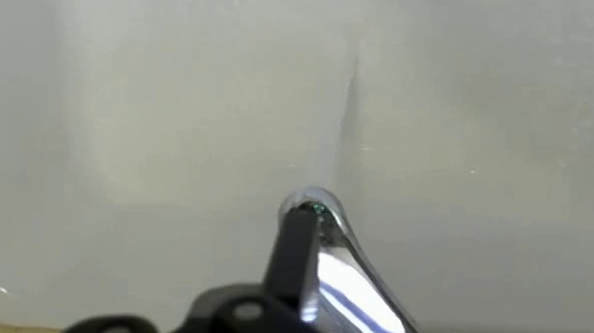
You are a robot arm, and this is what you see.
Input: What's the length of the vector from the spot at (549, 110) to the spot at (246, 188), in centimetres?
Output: 28.1
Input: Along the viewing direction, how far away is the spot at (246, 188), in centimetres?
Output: 68.4
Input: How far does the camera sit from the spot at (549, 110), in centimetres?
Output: 62.8
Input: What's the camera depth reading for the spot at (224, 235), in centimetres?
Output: 64.9
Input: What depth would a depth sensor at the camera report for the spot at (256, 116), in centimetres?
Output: 66.3
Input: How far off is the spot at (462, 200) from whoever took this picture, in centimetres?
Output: 65.9
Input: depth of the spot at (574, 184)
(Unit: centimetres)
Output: 64.2
